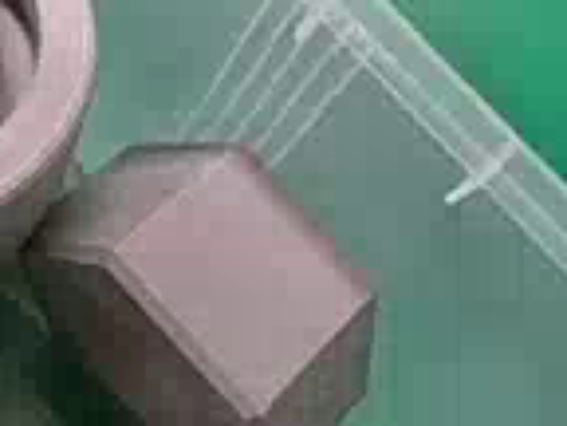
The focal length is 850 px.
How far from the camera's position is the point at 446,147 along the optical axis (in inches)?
7.00

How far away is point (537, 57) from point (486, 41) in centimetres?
2.7

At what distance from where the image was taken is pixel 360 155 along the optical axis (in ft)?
0.644

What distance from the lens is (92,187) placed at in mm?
216

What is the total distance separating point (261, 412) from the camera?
0.619 ft

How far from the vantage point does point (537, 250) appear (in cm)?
18.0

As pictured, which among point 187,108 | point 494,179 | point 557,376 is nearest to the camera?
point 494,179

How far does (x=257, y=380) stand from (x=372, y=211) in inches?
1.93

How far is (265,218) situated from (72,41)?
61 mm

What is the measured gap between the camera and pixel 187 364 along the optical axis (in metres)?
0.193

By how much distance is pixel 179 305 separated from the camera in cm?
19.0

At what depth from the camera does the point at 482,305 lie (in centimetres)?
20.1

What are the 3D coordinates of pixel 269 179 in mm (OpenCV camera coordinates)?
(-4, -8, 213)

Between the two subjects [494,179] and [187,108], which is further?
[187,108]

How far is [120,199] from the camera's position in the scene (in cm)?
20.6

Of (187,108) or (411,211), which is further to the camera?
(187,108)

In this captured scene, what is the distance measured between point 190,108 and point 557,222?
0.100m

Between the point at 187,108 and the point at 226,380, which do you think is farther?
the point at 187,108

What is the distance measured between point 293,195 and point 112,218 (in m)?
0.047

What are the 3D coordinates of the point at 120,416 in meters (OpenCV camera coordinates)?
(-0.052, 0.064, 0.266)

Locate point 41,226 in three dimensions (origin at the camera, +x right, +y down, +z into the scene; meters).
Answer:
(-0.062, 0.004, 0.214)

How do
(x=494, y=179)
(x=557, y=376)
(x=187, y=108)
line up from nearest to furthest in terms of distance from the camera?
(x=494, y=179), (x=557, y=376), (x=187, y=108)

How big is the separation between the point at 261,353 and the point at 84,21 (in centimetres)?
8.5
